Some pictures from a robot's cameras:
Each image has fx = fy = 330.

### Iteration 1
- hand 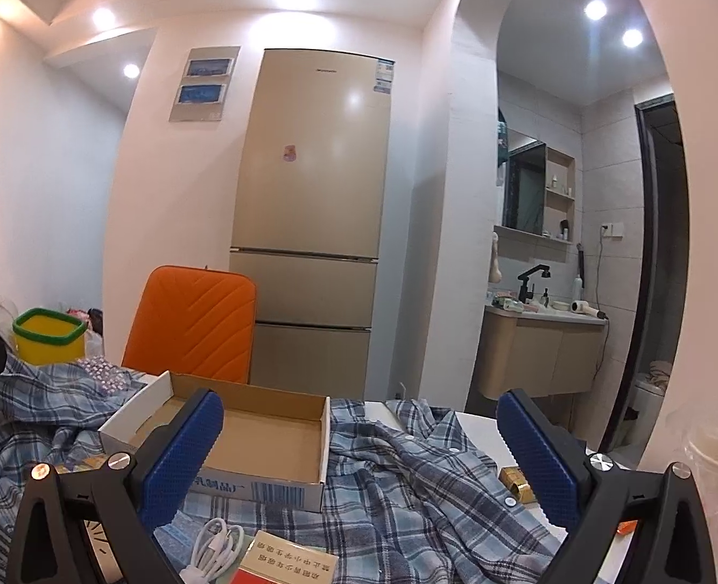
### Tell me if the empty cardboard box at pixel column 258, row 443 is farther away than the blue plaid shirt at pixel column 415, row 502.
yes

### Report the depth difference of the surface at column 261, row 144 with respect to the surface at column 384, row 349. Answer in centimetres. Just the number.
-69.7

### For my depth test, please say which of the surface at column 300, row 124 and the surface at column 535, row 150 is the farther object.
surface at column 535, row 150


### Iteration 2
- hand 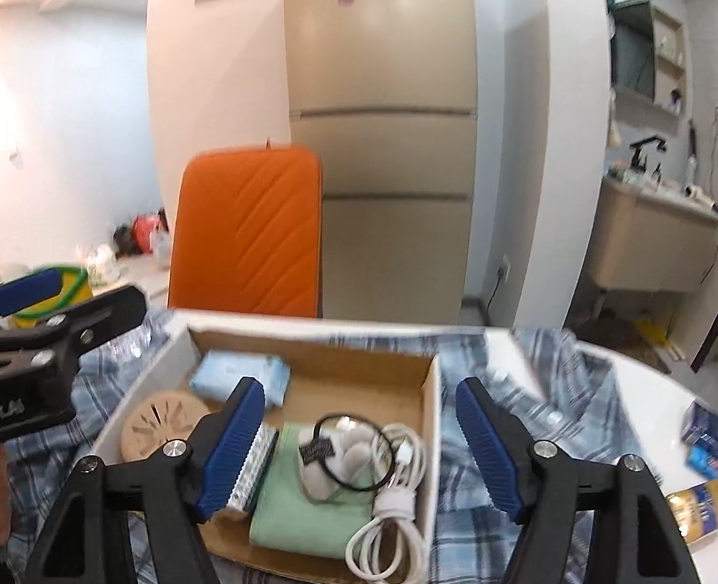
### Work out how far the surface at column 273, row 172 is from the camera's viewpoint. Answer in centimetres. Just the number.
50.3

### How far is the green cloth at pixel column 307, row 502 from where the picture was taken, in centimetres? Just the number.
16.6

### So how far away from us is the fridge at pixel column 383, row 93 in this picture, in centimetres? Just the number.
75.8

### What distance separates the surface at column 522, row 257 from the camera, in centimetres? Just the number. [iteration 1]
177.3

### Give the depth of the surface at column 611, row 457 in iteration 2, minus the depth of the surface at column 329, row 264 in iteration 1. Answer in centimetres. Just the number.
-95.6

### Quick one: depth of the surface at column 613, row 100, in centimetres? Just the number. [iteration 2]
71.4

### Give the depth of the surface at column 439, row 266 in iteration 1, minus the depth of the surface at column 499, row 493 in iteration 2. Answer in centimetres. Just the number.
119.4

